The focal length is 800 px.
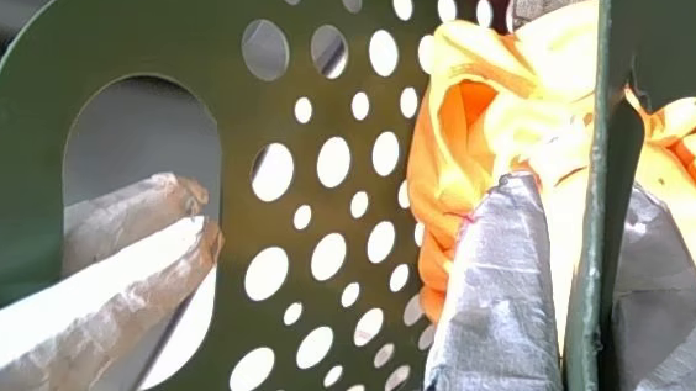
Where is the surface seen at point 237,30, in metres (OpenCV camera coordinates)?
(-0.028, -0.043, 0.217)

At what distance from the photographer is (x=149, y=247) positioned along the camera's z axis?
225 millimetres

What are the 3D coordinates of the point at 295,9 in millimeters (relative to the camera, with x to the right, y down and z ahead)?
(-13, -51, 227)

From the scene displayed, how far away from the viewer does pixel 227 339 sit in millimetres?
237

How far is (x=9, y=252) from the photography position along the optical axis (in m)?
0.214

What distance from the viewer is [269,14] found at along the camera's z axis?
0.222 meters

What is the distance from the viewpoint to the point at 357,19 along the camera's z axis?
24.1cm

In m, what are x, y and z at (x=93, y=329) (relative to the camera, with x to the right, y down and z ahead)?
(-0.063, 0.034, 0.215)

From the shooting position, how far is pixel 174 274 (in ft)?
0.738

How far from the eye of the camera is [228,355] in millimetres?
239

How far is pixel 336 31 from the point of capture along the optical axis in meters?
0.237

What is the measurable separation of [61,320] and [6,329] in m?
0.012

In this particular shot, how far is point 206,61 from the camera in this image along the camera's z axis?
0.707 ft
